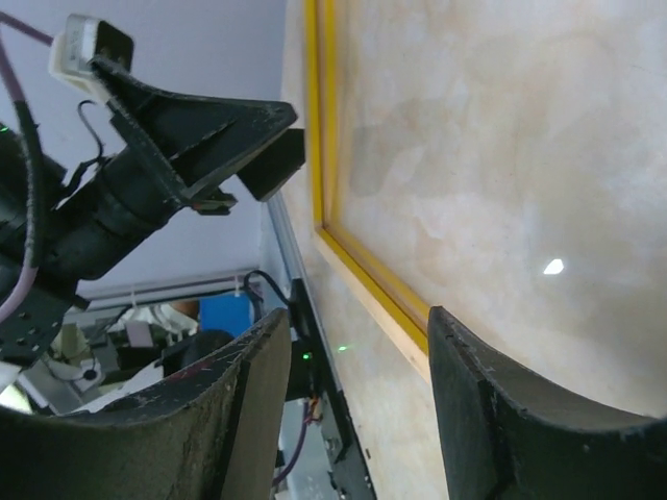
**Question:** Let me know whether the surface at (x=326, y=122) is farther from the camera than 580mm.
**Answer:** No

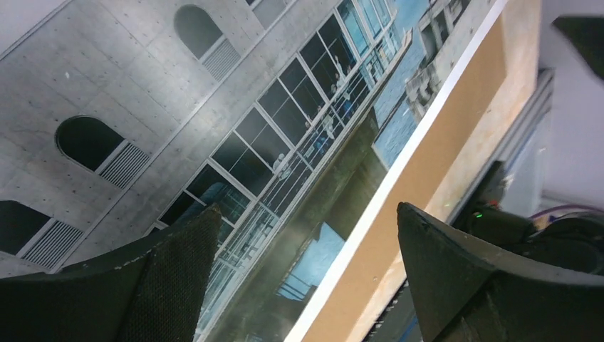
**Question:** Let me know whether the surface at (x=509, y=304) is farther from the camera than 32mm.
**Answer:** Yes

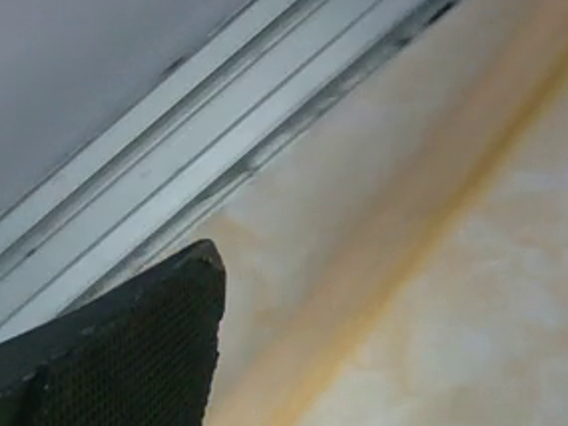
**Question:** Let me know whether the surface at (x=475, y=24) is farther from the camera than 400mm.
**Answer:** No

